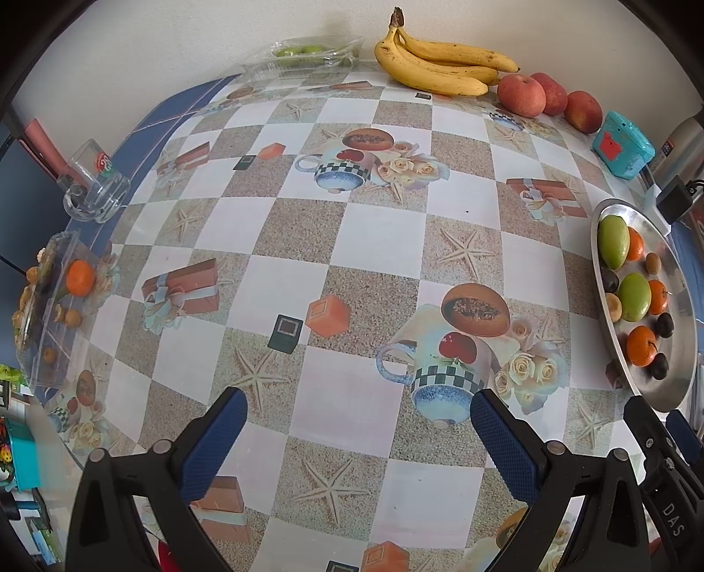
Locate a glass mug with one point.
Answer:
(95,194)

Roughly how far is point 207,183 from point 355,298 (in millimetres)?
218

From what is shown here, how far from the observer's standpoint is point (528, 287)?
0.598 feet

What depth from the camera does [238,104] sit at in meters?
0.296

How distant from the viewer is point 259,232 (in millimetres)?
212

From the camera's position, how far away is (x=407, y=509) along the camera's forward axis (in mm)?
138

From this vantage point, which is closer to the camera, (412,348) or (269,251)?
(412,348)

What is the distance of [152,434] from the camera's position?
0.527ft

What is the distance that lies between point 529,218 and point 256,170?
27.4cm

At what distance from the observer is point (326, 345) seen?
177mm

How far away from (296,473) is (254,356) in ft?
0.280

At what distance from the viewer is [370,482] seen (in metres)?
0.147

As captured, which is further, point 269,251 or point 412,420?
point 269,251

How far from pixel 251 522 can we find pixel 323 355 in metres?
0.138

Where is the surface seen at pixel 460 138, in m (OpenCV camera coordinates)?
(0.114, -0.187, 0.236)

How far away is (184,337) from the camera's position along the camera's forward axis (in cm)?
18.6

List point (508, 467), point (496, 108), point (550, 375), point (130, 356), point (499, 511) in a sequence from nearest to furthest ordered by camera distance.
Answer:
point (508, 467), point (499, 511), point (550, 375), point (130, 356), point (496, 108)

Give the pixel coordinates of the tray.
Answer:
(678, 387)

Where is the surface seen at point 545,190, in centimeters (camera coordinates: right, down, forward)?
(19.8, -12.5, 21.2)
